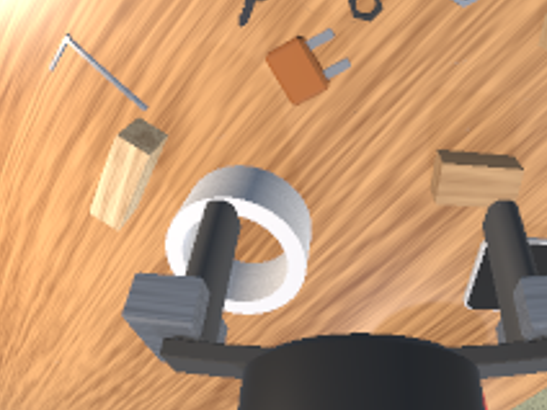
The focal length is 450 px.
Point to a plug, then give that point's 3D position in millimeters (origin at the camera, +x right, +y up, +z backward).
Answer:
(303, 68), at (17, 85, -273)

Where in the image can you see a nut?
(372, 14)

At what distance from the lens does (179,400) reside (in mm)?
500

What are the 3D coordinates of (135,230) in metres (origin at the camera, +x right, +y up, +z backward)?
(-0.119, -0.023, -0.378)

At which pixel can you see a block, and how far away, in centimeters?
(476,179), 28.0 centimeters

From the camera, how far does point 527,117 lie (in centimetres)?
27.5

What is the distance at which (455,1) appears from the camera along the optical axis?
238 millimetres

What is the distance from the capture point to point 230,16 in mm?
278

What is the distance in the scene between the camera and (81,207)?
14.84 inches

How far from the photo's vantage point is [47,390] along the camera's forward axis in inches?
21.92

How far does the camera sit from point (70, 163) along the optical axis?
1.169ft

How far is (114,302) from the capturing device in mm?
430

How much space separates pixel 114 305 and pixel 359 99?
0.312 m

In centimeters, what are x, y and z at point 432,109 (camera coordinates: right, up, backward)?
(10.6, 6.4, -28.6)
